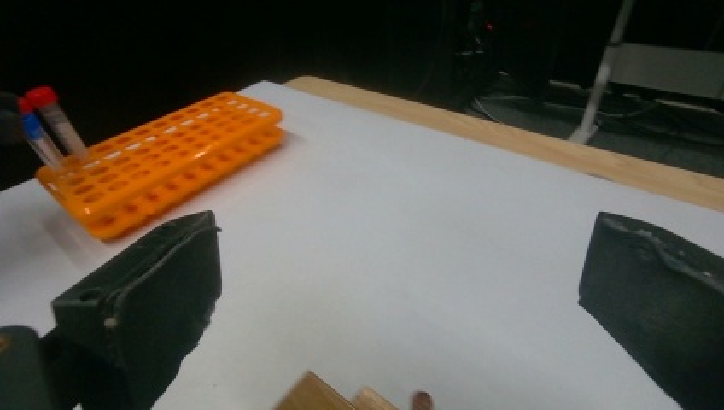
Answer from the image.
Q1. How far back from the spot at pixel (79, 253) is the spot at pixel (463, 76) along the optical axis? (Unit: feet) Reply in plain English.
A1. The front-to-back separation from the spot at pixel (79, 253) back to the spot at pixel (463, 76) is 4.7 feet.

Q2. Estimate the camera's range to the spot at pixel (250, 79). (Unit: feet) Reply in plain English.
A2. The z-distance from the camera to the spot at pixel (250, 79) is 4.5 feet.

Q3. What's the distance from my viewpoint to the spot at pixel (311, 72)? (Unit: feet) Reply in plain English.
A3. The camera is separated from the spot at pixel (311, 72) by 5.4 feet.

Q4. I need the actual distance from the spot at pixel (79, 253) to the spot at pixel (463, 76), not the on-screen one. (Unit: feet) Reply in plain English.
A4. The distance from the spot at pixel (79, 253) to the spot at pixel (463, 76) is 5.8 feet.

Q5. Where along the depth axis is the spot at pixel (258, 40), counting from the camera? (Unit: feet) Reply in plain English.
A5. As far as I can tell, the spot at pixel (258, 40) is 4.4 feet from the camera.

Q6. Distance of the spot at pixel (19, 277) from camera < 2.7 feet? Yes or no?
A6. Yes.

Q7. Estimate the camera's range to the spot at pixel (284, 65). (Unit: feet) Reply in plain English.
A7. The spot at pixel (284, 65) is at a depth of 4.9 feet.

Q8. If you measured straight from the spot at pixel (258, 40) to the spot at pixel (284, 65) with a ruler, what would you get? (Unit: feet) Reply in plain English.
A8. The straight-line distance between the spot at pixel (258, 40) and the spot at pixel (284, 65) is 0.5 feet.

